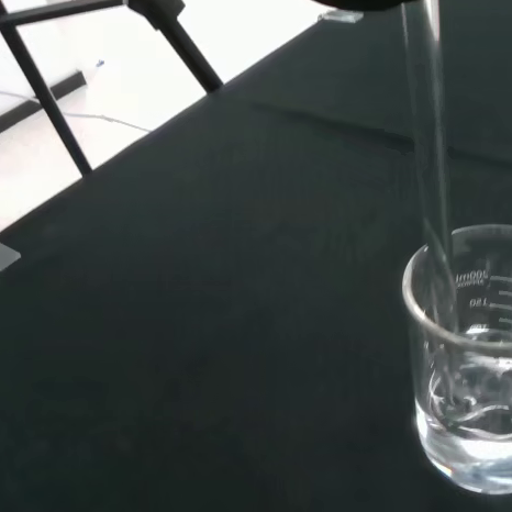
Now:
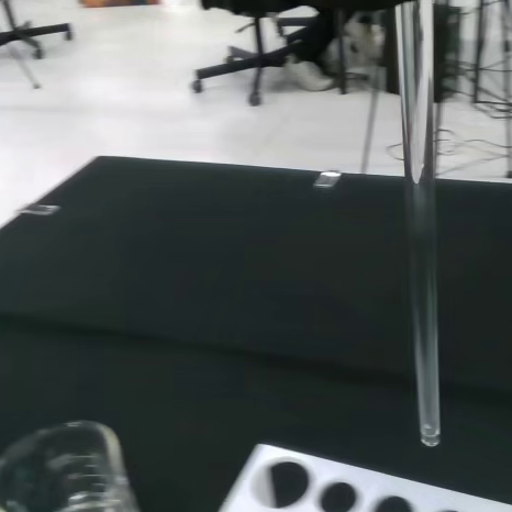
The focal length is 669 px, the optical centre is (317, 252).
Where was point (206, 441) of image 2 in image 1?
out of view
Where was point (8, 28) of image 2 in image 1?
out of view
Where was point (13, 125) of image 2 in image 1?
out of view
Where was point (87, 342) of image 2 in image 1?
[421, 158]
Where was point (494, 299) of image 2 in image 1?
out of view
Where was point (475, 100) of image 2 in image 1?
out of view
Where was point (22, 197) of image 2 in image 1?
[267, 45]
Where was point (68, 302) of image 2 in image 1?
[392, 114]
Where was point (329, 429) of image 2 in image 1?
out of view
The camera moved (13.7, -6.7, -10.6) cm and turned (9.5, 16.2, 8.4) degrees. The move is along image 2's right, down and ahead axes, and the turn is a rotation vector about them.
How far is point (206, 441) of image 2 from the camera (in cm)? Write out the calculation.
Match in image 1: out of view, so can't triangulate
Depth: about 49.6 cm
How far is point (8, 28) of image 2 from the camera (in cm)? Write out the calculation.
Match in image 1: out of view, so can't triangulate
Depth: about 439.7 cm
